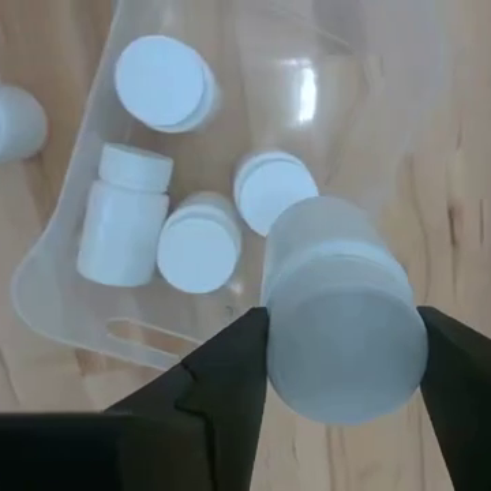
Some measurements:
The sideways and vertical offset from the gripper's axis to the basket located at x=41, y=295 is 6.7 inches left and 2.6 inches down.
